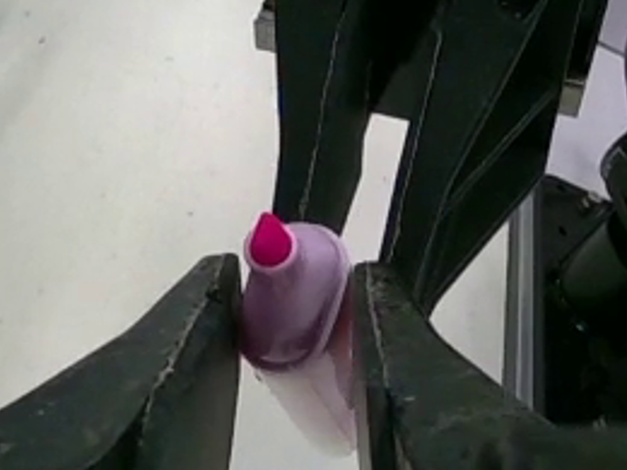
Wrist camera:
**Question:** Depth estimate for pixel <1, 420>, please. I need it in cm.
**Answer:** 8.6

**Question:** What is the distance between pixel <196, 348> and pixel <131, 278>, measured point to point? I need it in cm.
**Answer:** 34.8

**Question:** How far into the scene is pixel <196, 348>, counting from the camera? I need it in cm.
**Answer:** 11.4

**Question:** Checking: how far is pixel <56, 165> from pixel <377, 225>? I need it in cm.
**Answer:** 17.8

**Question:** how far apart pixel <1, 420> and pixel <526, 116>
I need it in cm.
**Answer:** 13.4

